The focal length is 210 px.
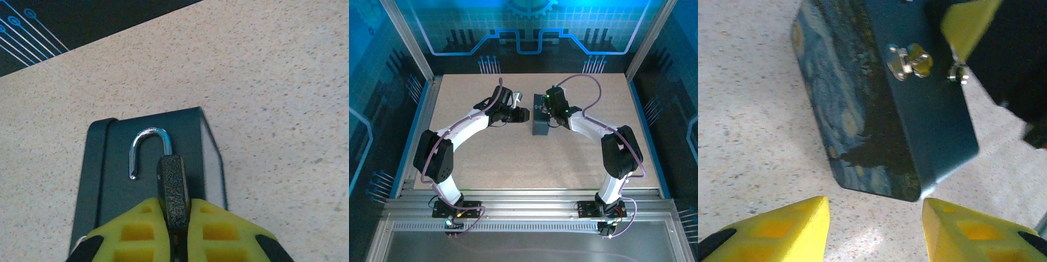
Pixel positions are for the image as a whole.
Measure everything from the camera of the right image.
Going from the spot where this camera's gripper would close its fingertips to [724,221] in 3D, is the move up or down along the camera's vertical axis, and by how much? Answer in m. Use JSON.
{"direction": "down", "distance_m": 0.043}

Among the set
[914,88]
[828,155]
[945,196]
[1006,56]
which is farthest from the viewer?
[945,196]

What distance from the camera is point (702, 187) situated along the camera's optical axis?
173mm

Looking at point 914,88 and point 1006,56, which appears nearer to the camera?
point 1006,56

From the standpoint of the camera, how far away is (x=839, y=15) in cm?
14.3

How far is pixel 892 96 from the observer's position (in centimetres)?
12.4

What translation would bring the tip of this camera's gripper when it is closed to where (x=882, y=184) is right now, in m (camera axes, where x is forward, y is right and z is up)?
(0.065, 0.006, -0.006)

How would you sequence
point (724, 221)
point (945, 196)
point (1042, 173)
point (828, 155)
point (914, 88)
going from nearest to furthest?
point (914, 88) → point (724, 221) → point (828, 155) → point (945, 196) → point (1042, 173)

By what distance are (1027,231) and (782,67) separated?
23.0 cm

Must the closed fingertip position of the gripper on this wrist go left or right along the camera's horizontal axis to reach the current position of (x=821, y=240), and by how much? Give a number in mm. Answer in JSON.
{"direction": "left", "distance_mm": 21}

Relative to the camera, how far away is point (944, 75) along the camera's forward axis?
0.15m

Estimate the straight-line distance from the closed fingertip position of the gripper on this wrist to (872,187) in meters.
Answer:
0.08

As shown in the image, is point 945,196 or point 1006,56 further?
point 945,196

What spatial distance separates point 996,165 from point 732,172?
0.41 m

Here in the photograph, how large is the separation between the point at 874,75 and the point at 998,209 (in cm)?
38.1

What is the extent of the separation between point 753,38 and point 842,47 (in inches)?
4.54

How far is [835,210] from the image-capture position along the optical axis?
0.750 ft

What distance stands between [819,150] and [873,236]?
12.0 cm

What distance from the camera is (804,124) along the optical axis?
0.732ft

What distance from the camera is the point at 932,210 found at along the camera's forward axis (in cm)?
7.9

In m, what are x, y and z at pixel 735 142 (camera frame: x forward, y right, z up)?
(0.189, -0.123, -0.011)

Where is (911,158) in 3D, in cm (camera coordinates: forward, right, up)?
(12.6, 2.3, -1.7)

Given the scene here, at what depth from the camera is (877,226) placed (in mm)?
252

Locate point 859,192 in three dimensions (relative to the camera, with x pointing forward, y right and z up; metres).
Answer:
(0.246, -0.015, -0.072)

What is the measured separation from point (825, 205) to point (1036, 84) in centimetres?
12.2

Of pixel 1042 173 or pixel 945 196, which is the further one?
pixel 1042 173

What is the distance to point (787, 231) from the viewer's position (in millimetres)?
64
